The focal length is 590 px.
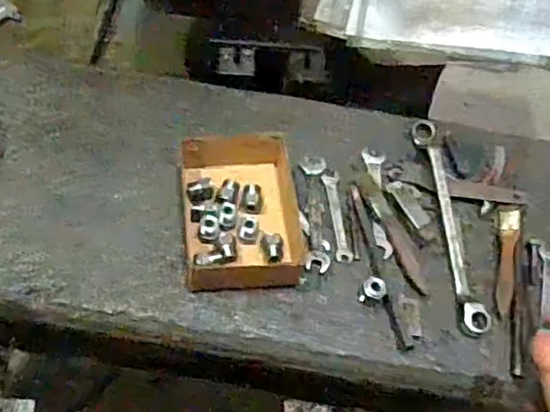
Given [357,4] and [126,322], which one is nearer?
[126,322]

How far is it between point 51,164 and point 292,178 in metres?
0.280

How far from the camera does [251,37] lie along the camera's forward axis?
80.2 cm

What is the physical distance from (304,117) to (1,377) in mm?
453

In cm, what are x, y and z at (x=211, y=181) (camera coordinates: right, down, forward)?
(-7.0, -2.6, 64.4)

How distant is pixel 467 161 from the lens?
2.368ft

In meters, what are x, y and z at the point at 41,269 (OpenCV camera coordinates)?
(-0.241, 0.066, 0.595)

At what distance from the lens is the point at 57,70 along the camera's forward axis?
28.00 inches

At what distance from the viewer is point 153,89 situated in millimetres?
744

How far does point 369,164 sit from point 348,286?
0.158m

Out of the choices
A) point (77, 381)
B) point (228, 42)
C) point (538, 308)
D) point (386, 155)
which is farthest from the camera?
point (228, 42)

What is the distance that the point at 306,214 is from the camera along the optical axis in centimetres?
65.3

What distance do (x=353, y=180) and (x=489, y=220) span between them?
0.157 m

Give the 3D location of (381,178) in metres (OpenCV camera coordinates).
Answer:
(0.121, -0.032, 0.692)

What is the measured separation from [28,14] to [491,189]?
803 mm

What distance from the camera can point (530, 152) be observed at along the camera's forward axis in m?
0.735

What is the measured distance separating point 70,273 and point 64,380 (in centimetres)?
12.7

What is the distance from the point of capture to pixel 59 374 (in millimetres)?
514

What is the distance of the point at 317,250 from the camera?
0.632 m

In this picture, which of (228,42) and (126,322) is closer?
(126,322)

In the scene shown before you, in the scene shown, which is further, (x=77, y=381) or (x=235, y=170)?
(x=235, y=170)

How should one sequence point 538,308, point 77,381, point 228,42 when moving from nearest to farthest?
1. point 77,381
2. point 538,308
3. point 228,42

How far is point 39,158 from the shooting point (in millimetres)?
668
